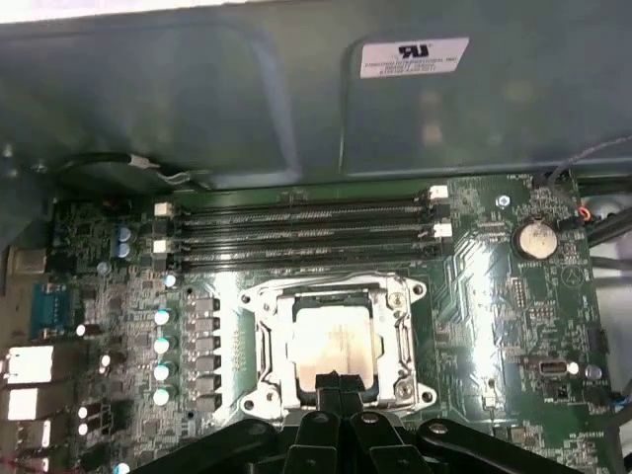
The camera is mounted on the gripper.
**Question:** Can you tell how far the cpu at pixel (333,344) is from the camera?
**Answer:** 20.6 centimetres

**Question:** Which is the more distant of the surface at (65,161) and the surface at (618,282)?
**Answer:** The surface at (618,282)

**Question:** Q: distance between the green motherboard at pixel (494,297) and the cpu at pixel (333,344)?
**Answer:** 9.2 centimetres

**Question:** Estimate how far from the lens the green motherboard at pixel (494,297) is.
**Answer:** 21.4 centimetres

**Question:** Distance, the surface at (586,211) to the surface at (335,261)?
**Answer:** 13.2 centimetres

**Question:** Say the depth of the surface at (102,203).
**Answer:** 21.6 centimetres

